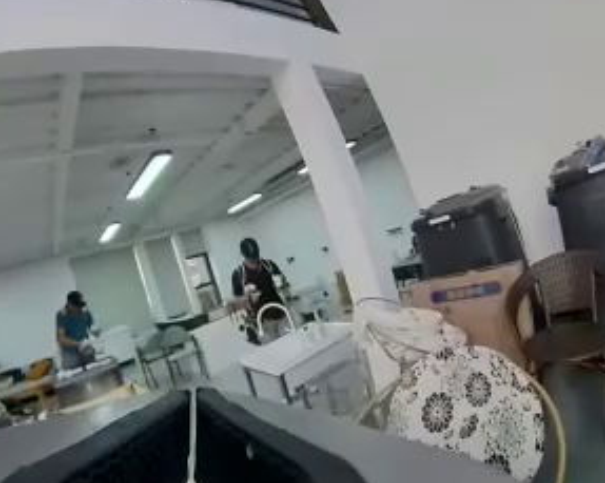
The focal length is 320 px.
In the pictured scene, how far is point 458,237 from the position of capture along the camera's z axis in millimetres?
1859

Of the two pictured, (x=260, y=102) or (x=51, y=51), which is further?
(x=260, y=102)

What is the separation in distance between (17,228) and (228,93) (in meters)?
3.65

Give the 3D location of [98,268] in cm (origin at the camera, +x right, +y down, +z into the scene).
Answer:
(-318.1, 45.9, 430.6)

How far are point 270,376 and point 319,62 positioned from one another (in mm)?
2251

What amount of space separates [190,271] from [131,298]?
1.10m

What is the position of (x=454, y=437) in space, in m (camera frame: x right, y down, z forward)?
(0.406, 0.473, 0.748)

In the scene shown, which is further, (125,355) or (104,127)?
(125,355)

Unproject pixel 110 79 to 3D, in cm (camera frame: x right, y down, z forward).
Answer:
(-119.5, -111.1, 169.8)

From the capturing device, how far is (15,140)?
1.69 metres

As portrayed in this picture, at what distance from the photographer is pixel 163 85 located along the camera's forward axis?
2.07m

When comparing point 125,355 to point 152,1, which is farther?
point 125,355

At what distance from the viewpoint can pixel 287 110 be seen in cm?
225.4

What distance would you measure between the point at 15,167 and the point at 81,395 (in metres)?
2.50

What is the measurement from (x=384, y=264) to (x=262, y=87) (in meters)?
1.90

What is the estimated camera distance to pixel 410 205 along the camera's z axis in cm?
568.2

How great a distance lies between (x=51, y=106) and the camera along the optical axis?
5.264ft

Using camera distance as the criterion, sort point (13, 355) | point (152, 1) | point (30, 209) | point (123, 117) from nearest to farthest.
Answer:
point (152, 1) < point (123, 117) < point (30, 209) < point (13, 355)

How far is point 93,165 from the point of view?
106.81 inches

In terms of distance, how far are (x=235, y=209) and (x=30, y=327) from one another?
3942 mm

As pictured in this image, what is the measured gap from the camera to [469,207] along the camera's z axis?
70.87 inches

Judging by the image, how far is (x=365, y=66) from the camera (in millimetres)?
2715

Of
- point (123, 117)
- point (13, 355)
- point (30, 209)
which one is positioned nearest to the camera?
point (123, 117)
